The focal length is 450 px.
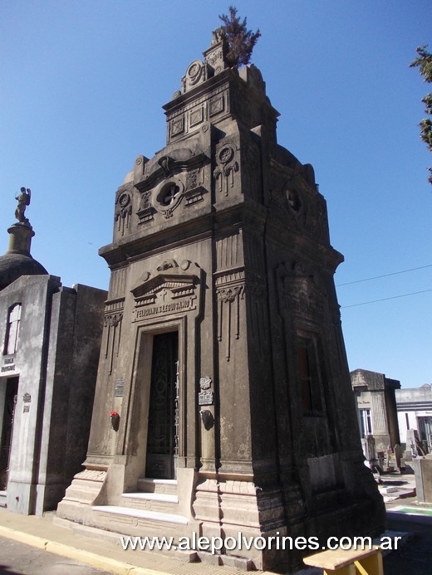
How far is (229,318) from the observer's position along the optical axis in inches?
309

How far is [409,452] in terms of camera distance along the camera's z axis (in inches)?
922

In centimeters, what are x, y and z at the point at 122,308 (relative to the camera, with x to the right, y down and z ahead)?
(-206, 46, 984)

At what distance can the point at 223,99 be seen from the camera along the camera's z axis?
10.7 metres

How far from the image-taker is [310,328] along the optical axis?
9375 mm

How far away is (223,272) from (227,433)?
2.79 meters

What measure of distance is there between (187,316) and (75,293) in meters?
4.25

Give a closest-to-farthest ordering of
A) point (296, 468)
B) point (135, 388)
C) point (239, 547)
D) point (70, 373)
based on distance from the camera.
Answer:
point (239, 547) < point (296, 468) < point (135, 388) < point (70, 373)

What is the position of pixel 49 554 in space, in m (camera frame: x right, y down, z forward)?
(-2.64, 4.24, 7.08)

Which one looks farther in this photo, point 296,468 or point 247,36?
point 247,36

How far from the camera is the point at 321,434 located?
880 cm

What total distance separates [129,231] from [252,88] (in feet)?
16.3

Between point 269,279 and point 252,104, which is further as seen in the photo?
point 252,104

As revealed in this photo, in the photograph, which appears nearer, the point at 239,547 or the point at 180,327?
the point at 239,547

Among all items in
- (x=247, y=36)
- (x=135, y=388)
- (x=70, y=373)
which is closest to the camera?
(x=135, y=388)

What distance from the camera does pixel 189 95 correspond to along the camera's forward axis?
450 inches

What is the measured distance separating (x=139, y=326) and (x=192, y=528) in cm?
395

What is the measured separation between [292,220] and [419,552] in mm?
6749

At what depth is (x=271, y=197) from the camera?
948 centimetres

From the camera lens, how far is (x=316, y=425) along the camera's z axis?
8.74 meters

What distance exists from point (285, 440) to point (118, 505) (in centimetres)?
332

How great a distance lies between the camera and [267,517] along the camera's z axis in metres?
6.50

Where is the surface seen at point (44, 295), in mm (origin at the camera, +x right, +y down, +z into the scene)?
(-4314, 209, 11242)
